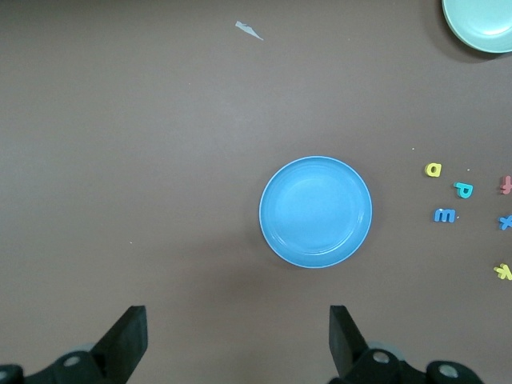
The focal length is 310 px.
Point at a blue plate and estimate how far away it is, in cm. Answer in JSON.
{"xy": [315, 204], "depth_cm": 55.5}
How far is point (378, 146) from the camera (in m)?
0.55
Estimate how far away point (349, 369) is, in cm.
11.6
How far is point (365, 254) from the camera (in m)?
0.57
